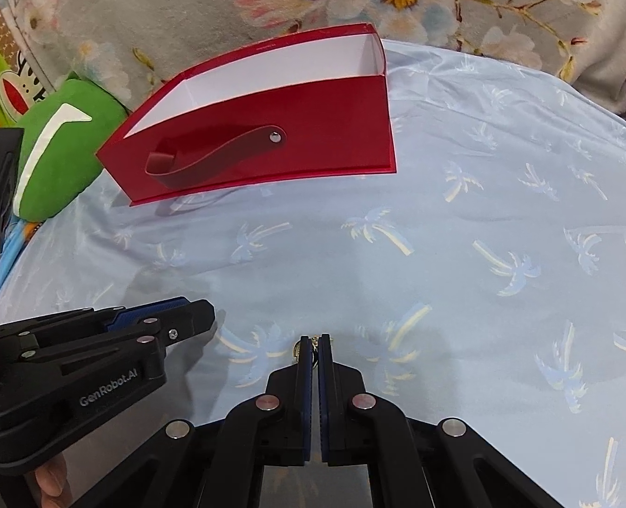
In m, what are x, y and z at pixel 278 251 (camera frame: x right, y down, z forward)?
(-0.025, -0.002, 0.206)

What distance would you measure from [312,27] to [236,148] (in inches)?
13.24

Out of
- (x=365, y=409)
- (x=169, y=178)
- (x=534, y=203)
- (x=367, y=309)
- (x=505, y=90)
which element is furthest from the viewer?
(x=505, y=90)

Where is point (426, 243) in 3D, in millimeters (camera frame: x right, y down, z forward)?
(76, -8, 185)

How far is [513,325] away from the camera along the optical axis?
0.132 metres

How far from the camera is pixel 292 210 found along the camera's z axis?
23.4 cm

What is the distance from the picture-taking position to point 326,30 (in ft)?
1.063

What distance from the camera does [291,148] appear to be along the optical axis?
0.241m

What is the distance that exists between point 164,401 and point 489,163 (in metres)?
0.330

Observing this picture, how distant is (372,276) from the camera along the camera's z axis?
0.176 meters

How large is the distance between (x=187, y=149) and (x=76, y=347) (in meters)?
0.223

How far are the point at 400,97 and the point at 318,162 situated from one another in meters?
0.189

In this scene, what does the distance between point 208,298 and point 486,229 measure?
8.06 inches

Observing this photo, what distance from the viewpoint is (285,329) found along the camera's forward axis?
0.163m

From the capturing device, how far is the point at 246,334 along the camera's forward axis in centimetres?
16.6

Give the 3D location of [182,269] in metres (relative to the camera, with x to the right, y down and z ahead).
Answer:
(-0.105, 0.011, 0.216)

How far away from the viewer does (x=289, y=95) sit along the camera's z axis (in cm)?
19.7

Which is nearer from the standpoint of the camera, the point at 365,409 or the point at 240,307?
the point at 365,409

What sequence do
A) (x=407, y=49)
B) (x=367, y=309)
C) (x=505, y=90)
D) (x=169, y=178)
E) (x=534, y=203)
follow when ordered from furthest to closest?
1. (x=407, y=49)
2. (x=505, y=90)
3. (x=169, y=178)
4. (x=534, y=203)
5. (x=367, y=309)

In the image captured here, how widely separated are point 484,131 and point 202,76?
1.429ft

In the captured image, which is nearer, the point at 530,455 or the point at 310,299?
the point at 530,455

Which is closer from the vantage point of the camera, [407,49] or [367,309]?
[367,309]

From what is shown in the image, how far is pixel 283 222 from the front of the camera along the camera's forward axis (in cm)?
22.7
